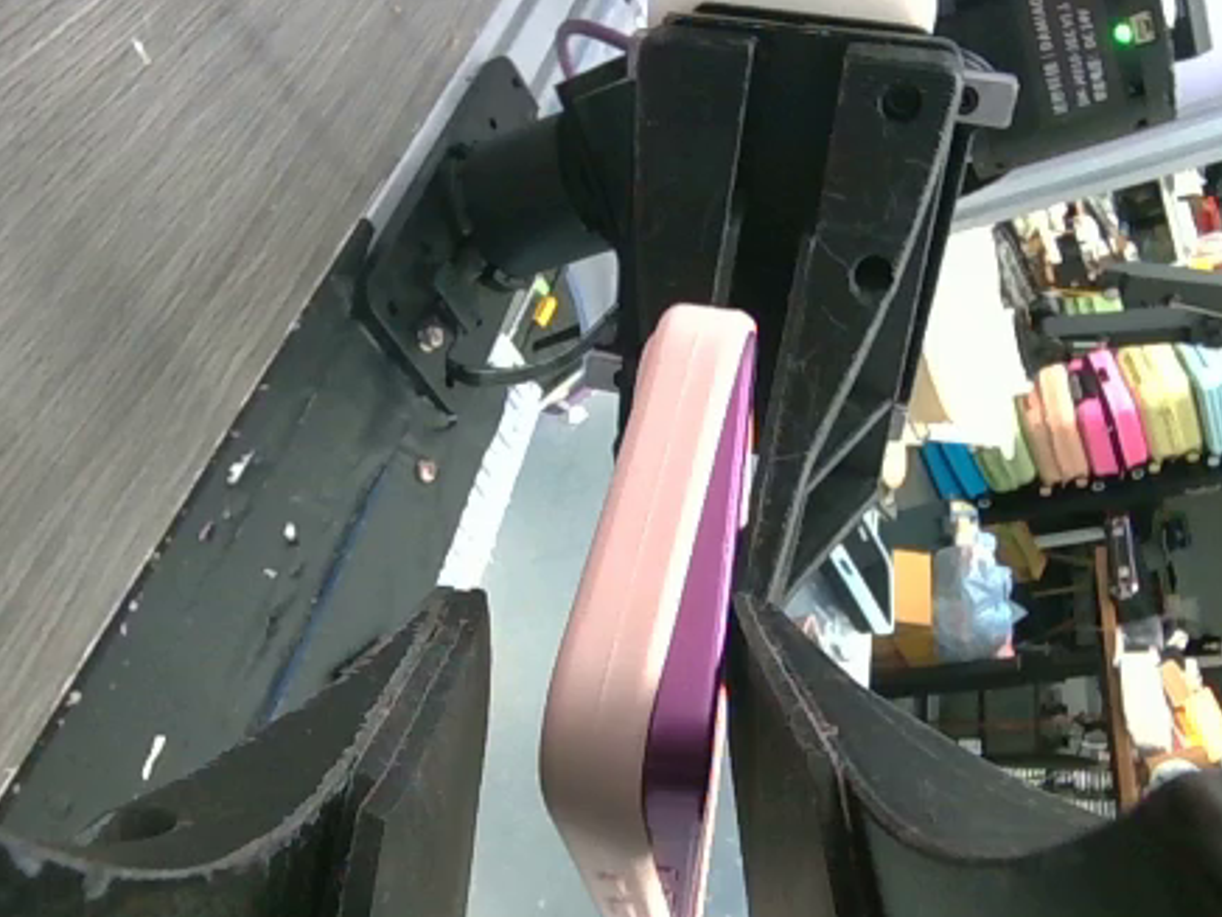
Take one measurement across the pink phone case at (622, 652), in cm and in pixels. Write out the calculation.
Real span ≈ 1.8 cm
Edge pixels: (561, 645), (717, 664)
Apparent span = √((717 − 561)² + (664 − 645)²) = 157 px
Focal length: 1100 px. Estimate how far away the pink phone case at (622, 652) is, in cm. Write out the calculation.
Depth = focal length × real span ÷ apparent span = 1100 × 1.8 ÷ 157 = 12.6 cm
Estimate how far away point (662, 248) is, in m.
0.218
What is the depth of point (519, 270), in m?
0.484
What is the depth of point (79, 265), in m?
0.315
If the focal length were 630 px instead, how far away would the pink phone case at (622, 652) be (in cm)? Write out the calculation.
Depth = focal length × real span ÷ apparent span = 630 × 1.8 ÷ 157 = 7.2 cm
